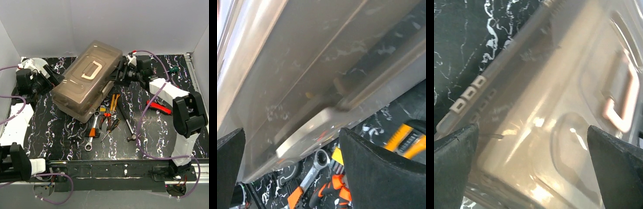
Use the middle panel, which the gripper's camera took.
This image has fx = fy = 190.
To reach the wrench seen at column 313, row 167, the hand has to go right.
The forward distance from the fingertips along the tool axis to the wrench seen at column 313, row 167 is 0.058m.
